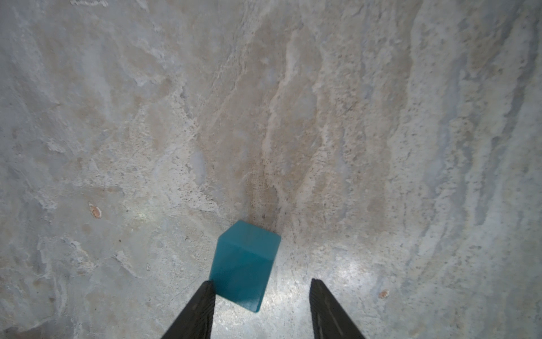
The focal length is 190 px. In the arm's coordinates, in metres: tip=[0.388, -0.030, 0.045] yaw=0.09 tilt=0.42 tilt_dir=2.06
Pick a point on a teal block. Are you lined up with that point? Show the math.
Teal block: pixel (241, 269)
Spot straight below the gripper: (259, 291)
Error right in the image ~ -0.008 m
Error up in the image ~ 0.011 m
Image right, in the arm's axes = (cos(yaw), sin(yaw)) = (cos(0.09), sin(0.09)) = (0.996, 0.090)
Image up, in the arm's axes = (-sin(yaw), cos(yaw)) = (-0.090, 0.996)
Move = error right * image right + error up * image up = -0.008 * (0.996, 0.090) + 0.011 * (-0.090, 0.996) = (-0.009, 0.010) m
Target = tip + move = (0.388, -0.030) + (-0.009, 0.010) = (0.379, -0.020) m
Length of the move = sqrt((-0.009)**2 + 0.010**2) = 0.013 m
Lined up (within 0.02 m)? 0.013 < 0.02, so yes
